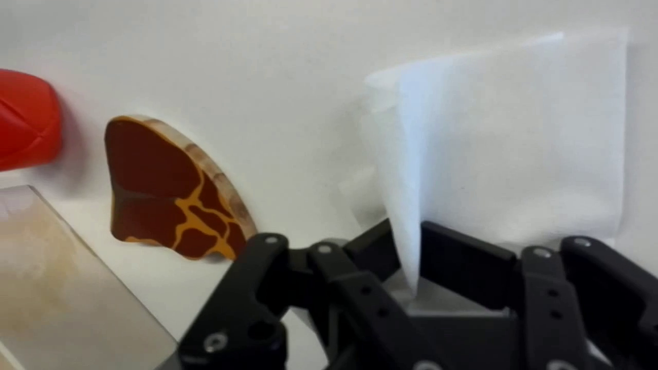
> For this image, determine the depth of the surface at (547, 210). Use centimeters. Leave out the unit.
13.6
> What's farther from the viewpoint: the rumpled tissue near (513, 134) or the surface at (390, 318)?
rumpled tissue near (513, 134)
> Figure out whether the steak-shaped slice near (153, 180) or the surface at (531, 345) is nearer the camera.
surface at (531, 345)
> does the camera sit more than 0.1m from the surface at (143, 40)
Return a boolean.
True
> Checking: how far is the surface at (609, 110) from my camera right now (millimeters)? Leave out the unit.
123
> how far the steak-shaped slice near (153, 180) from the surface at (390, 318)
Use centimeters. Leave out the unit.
13.8
